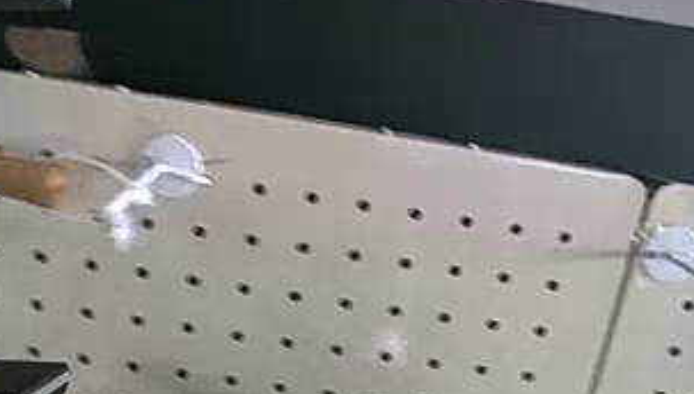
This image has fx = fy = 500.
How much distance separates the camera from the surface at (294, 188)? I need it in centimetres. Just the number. 27.0
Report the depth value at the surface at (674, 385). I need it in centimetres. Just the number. 31.6
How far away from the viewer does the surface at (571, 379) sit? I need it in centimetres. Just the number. 30.9
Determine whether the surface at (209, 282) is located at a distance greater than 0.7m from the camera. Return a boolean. False
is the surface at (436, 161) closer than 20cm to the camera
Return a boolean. False
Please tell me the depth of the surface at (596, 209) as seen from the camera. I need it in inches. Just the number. 11.4
